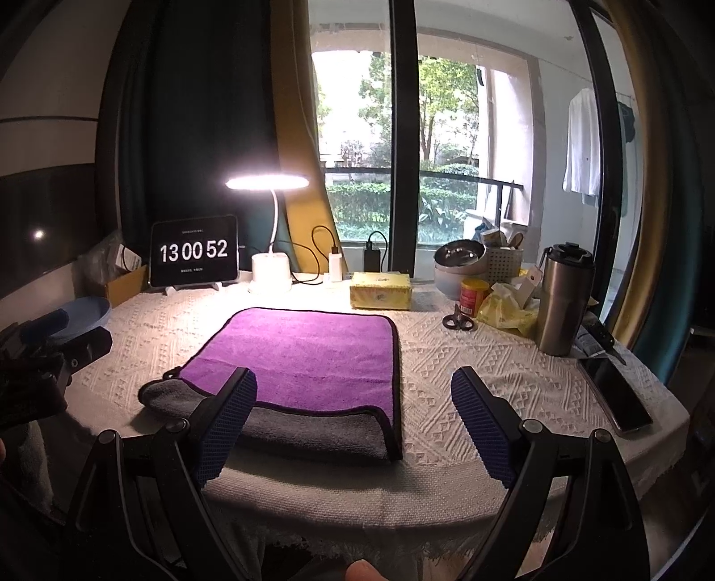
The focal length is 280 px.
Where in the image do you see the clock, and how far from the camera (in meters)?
(194, 250), 0.615 meters

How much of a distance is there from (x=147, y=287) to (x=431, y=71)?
3001mm

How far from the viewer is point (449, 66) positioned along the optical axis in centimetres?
202.6

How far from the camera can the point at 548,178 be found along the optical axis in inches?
69.50

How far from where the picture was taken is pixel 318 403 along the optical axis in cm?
29.0

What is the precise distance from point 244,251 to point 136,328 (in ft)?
1.17

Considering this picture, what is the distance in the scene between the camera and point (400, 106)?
626mm

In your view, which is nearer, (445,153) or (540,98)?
(540,98)

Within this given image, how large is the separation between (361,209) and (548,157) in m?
1.77

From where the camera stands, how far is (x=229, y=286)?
2.105 feet

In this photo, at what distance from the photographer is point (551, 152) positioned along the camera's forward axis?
5.474 feet

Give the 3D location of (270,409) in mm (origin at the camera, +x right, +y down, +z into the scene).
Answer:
(-92, 127, 270)

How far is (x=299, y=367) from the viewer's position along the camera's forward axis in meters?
0.35

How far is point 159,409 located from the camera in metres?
0.23

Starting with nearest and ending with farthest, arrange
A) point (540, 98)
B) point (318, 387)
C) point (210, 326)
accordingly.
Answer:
point (318, 387)
point (210, 326)
point (540, 98)

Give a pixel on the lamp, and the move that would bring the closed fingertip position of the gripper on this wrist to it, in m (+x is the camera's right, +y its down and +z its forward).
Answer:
[267,183], offset (-0.165, -0.242, 0.345)

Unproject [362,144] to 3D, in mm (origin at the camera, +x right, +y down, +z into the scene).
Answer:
(66, -1299, 2179)

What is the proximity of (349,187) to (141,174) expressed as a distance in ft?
6.38

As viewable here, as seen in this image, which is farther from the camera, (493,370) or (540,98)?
(540,98)
